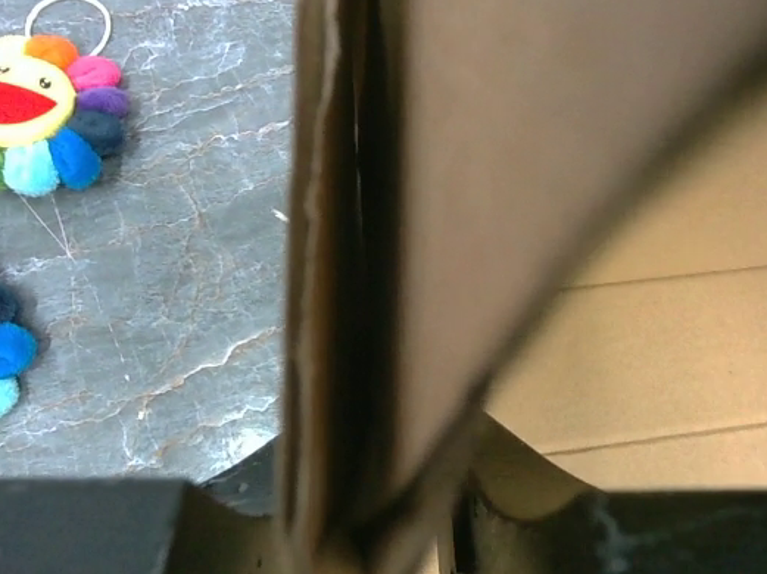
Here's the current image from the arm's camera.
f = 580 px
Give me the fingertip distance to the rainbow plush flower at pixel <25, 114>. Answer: About 16.3 centimetres.
